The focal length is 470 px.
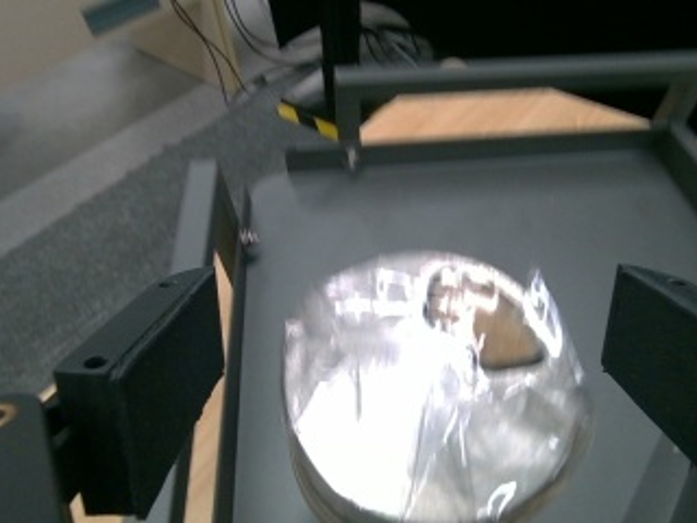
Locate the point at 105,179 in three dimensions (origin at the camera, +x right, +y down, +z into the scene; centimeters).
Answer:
(-79.9, -26.9, 156.6)

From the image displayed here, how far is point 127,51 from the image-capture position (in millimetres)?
2161

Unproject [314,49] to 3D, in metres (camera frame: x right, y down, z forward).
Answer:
(-0.144, -0.916, 2.032)

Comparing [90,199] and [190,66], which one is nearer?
[90,199]

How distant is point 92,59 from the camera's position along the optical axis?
2105 millimetres

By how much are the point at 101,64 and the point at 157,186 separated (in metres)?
0.94

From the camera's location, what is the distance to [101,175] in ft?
5.17

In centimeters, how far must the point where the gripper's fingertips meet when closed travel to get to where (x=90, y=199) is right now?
164.5

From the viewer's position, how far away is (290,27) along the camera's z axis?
1.79 metres

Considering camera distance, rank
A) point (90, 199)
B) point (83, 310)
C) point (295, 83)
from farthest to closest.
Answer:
point (295, 83)
point (90, 199)
point (83, 310)

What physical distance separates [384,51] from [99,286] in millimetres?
1369

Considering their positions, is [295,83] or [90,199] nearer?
[90,199]

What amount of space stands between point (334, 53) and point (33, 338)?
3.981ft

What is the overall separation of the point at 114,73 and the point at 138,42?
173 millimetres

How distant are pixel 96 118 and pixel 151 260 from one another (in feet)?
2.66

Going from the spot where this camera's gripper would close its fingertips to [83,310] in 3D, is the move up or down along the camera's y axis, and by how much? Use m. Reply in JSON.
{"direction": "down", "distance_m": 0.121}

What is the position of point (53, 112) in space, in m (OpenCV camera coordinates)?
(-1.141, -0.578, 1.839)

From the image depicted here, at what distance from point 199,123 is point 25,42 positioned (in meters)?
0.65

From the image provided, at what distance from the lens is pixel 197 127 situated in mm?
1758

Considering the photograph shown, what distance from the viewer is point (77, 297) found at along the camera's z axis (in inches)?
49.87

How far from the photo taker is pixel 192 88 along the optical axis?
75.89 inches

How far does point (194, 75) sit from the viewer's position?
194.0cm

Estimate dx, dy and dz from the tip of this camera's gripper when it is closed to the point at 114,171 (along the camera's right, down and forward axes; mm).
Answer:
(-797, -310, 1481)

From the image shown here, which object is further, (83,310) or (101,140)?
(101,140)

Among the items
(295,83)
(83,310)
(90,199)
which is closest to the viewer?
(83,310)

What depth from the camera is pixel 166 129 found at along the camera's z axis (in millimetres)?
1741
